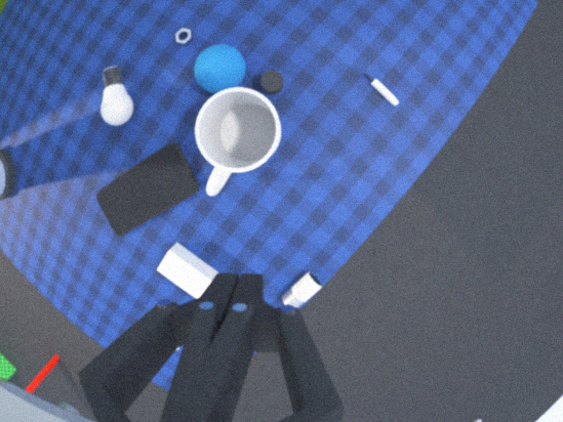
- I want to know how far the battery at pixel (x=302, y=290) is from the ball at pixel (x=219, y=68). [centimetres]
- About 28 centimetres.
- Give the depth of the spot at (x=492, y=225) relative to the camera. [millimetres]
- About 1251 millimetres.
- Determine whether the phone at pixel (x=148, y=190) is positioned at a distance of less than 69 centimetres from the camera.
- Yes.
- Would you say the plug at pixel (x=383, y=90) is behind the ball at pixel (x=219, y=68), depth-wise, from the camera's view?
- Yes.
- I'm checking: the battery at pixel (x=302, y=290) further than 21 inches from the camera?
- No.
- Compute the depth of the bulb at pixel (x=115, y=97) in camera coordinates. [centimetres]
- About 28 centimetres.
